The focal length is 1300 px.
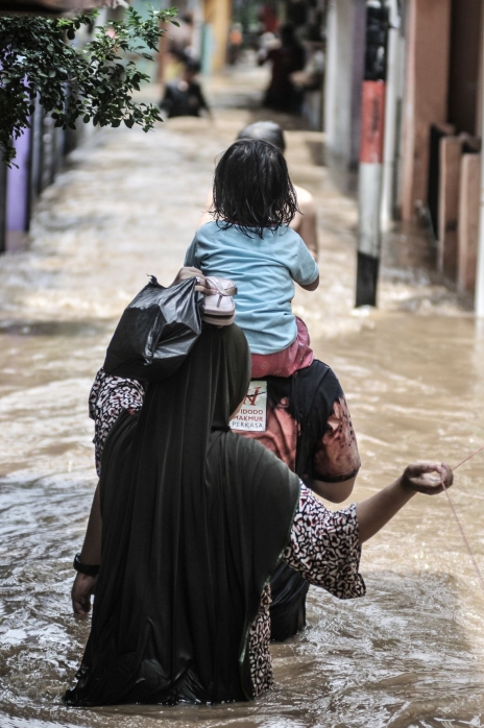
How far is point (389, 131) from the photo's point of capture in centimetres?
1601

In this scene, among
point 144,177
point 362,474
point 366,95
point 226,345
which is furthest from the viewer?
point 144,177

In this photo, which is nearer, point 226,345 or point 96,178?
point 226,345

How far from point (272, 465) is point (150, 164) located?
16.4 m

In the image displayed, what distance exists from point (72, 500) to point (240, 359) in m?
2.63

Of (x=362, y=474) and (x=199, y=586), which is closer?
(x=199, y=586)

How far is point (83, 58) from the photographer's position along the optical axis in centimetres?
474

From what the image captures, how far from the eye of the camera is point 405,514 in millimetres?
5872

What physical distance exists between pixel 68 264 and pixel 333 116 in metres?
10.5

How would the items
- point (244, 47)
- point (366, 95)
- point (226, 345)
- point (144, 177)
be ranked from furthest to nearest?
point (244, 47) → point (144, 177) → point (366, 95) → point (226, 345)

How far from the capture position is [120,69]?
474 cm

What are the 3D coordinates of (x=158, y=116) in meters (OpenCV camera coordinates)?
(-0.31, -0.91, 4.77)

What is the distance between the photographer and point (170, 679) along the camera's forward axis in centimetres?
360

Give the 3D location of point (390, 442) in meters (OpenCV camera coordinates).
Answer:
(0.79, 0.42, 6.95)

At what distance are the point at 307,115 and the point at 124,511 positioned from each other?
2424 centimetres

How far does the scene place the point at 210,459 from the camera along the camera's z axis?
11.5 feet

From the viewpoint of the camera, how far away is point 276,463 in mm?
3513

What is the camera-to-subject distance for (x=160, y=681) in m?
3.60

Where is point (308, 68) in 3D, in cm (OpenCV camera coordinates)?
(145, -648, 2849)

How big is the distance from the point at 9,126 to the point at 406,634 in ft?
7.38

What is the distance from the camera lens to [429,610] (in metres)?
4.78

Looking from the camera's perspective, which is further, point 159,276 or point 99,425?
point 159,276

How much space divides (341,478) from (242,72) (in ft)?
123
